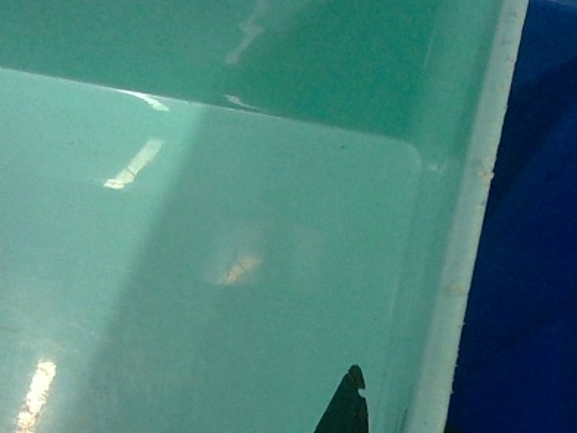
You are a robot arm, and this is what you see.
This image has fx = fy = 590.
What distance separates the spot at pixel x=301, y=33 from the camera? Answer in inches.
roughly 6.9 inches
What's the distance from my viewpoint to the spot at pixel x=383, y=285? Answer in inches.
roughly 6.8 inches
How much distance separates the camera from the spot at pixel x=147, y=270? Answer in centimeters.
roughly 18.1 centimeters
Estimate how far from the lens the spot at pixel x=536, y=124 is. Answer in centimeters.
roughly 25.6 centimeters
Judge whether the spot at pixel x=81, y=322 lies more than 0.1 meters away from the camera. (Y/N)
Y
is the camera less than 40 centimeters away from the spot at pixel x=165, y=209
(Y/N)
Y
